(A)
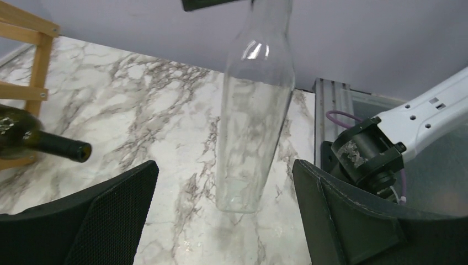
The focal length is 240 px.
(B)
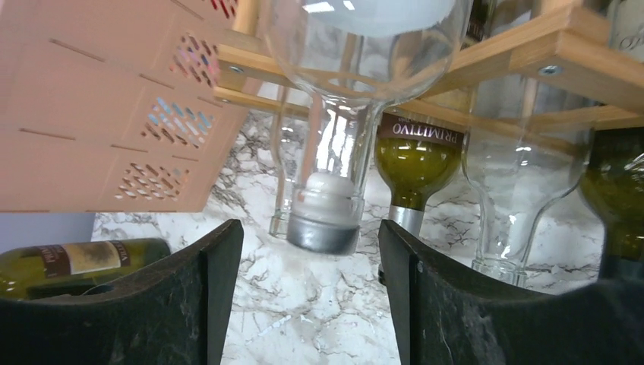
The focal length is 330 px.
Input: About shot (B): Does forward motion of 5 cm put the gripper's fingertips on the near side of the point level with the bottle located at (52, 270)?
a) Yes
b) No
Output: a) Yes
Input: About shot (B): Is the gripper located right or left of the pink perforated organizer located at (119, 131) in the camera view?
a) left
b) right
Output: b) right
